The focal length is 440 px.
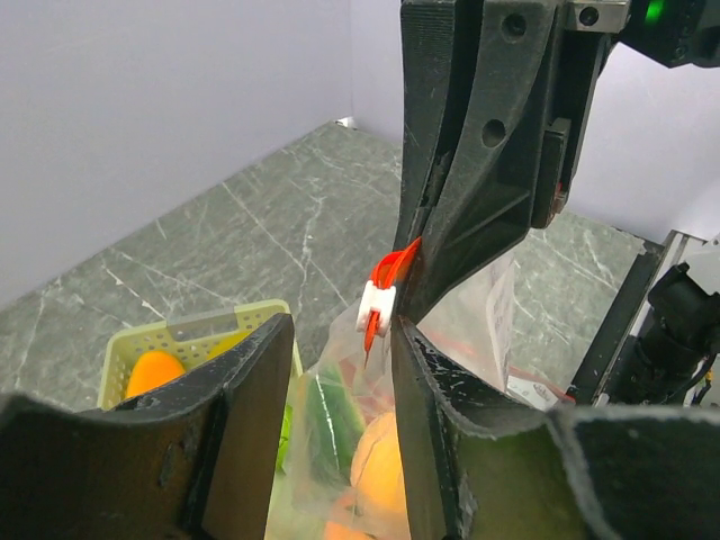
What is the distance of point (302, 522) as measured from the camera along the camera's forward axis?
43.2cm

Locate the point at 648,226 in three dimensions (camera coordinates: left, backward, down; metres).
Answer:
(-0.509, -0.766, -0.081)

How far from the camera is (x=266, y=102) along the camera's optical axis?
0.863m

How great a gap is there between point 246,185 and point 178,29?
0.285 meters

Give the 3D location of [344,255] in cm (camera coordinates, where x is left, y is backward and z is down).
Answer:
(2.3, -71.2, -2.7)

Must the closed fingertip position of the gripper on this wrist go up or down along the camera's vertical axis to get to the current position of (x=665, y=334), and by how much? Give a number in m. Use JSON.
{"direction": "down", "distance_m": 0.053}

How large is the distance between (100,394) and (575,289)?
0.634 metres

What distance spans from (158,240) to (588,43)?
730 millimetres

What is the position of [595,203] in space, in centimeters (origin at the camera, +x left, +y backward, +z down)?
(-43.5, -80.3, -12.8)

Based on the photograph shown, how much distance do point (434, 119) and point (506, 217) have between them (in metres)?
0.058

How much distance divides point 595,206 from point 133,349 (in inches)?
31.07

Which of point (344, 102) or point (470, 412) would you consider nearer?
point (470, 412)

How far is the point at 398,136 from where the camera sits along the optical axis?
1.013 meters

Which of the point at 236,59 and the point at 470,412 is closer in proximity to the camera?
the point at 470,412

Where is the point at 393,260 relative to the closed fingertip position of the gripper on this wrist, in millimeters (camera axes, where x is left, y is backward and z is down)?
(-11, -5, -23)

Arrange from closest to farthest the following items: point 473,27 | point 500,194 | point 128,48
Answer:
1. point 473,27
2. point 500,194
3. point 128,48

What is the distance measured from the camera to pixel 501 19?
13.8cm

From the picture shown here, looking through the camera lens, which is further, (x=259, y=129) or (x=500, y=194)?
(x=259, y=129)

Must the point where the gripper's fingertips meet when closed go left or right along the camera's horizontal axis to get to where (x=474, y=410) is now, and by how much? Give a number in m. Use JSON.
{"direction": "right", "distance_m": 0.018}

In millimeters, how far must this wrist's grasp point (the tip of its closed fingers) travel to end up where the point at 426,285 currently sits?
34

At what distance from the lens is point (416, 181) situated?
169 mm

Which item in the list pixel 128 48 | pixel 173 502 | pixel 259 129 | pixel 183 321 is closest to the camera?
pixel 173 502

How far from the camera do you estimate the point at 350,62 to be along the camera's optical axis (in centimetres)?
98.3

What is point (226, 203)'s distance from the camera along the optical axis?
81.8cm

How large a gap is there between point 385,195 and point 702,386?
557 mm

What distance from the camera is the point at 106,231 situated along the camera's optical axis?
72.2cm

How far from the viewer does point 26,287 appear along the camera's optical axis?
66.2cm
